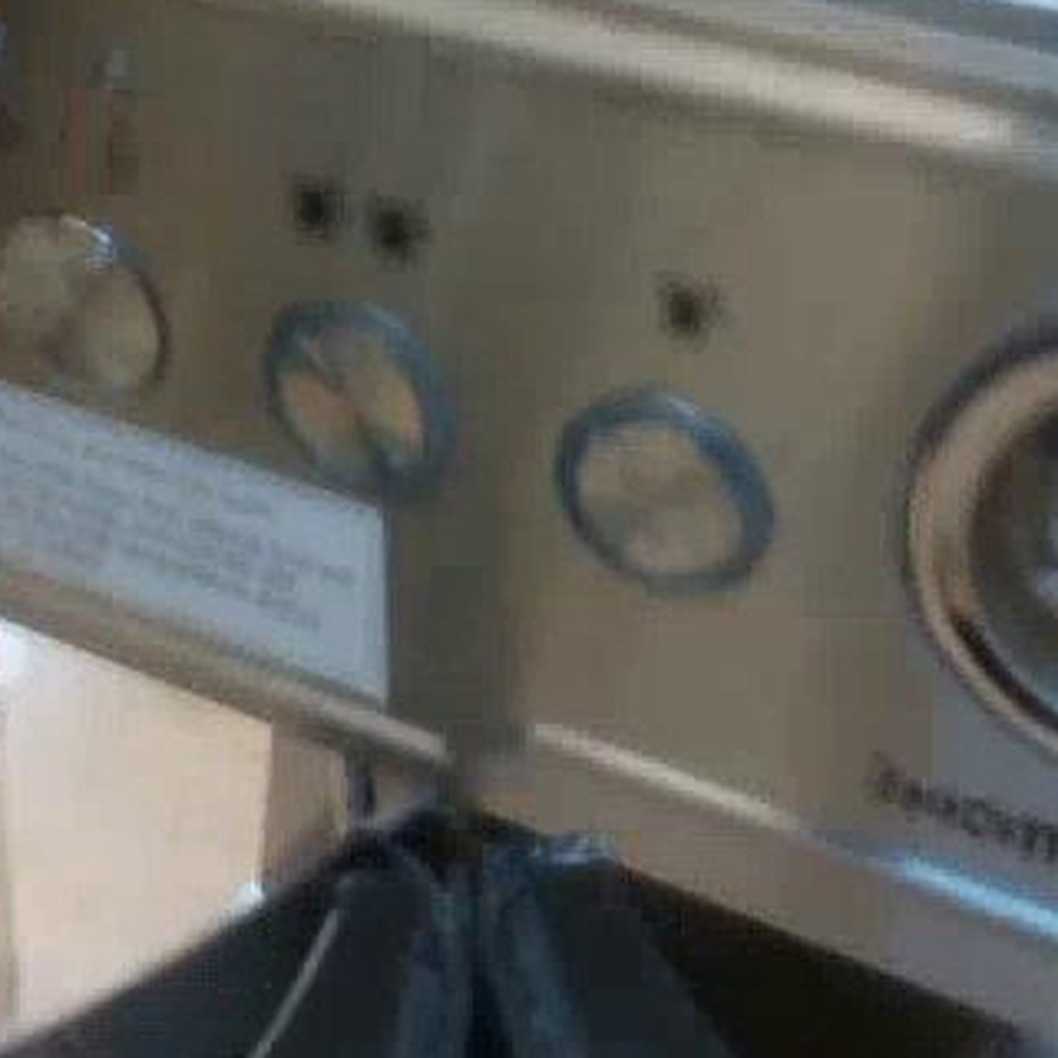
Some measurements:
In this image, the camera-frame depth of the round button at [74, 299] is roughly 0.19m.
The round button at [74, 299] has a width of 0.02m.
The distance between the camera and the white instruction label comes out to 0.21m.
